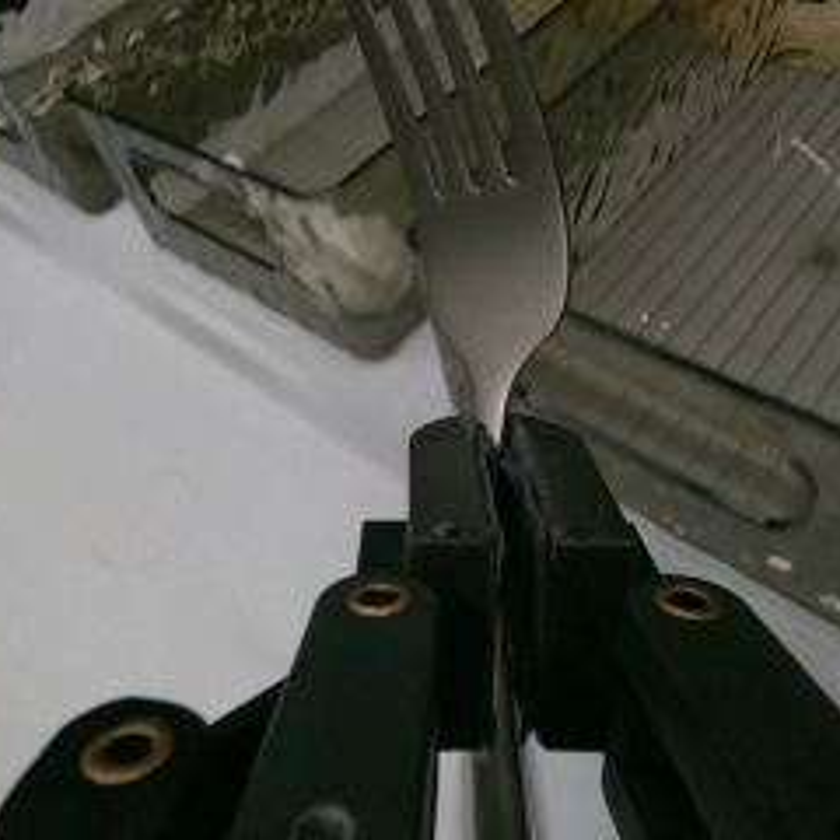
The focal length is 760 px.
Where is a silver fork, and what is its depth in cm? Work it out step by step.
Location: (488, 194)
Endpoints: (416, 224), (558, 186)
Size in the image = sqrt((558 - 416)^2 + (224 - 186)^2) = 147 px
Real size: about 2.4 cm
Depth = focal length * real size / size in the image = 760 * 2.4 / 147 = 12.4 cm
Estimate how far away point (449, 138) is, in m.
0.119
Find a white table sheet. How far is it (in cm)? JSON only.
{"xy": [33, 467], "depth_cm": 28.6}
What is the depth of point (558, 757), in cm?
19.1
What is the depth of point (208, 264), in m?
0.318
